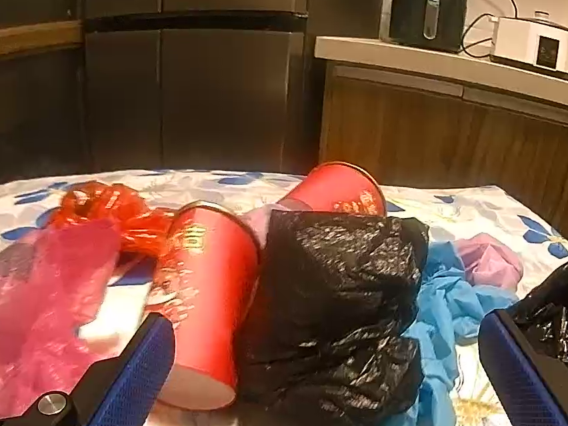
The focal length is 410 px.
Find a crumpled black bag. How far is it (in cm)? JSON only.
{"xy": [336, 321], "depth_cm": 15.9}
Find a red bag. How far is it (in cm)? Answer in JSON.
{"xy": [103, 208], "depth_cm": 24.9}
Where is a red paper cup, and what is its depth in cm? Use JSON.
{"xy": [203, 301], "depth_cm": 17.1}
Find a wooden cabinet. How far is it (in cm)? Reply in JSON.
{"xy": [451, 127], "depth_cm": 86.1}
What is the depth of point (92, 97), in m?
1.045
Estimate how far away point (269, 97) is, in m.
0.847
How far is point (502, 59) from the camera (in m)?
1.003
